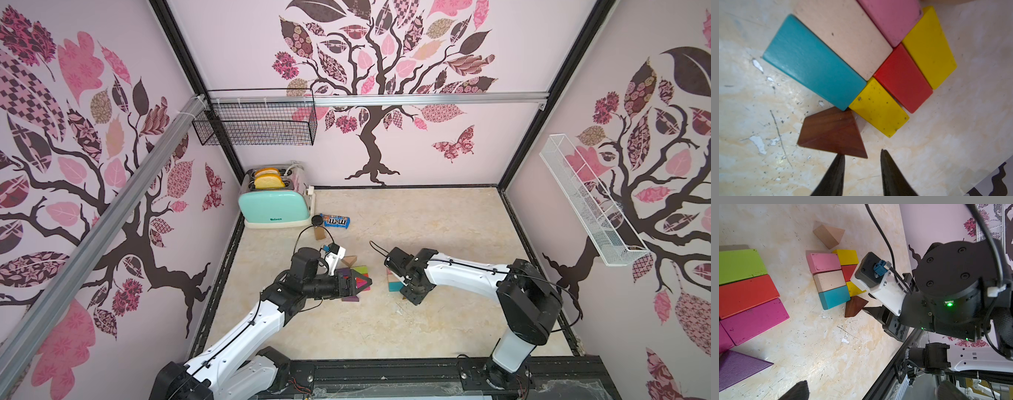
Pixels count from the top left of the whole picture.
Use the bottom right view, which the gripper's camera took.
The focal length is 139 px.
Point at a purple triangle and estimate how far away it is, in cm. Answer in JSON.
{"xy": [729, 372], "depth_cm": 12.9}
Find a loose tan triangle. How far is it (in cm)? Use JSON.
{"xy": [829, 236], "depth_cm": 25.1}
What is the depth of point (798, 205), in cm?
23.3
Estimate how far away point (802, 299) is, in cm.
22.2
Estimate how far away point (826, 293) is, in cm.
24.3
